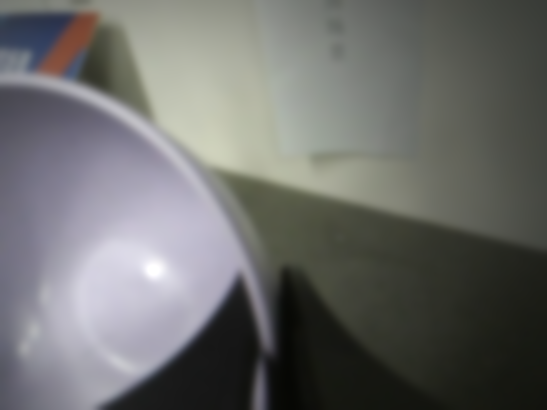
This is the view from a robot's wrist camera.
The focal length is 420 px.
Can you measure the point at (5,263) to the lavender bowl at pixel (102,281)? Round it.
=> 3 cm
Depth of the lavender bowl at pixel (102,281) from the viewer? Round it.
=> 16 cm
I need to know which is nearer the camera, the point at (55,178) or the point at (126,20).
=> The point at (55,178)
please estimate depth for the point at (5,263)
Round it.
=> 15 cm
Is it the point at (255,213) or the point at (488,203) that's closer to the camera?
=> The point at (488,203)
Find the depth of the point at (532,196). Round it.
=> 53 cm
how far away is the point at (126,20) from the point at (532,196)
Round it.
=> 75 cm
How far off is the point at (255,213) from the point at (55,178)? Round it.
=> 62 cm
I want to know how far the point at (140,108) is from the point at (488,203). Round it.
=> 74 cm
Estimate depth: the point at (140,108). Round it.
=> 97 cm
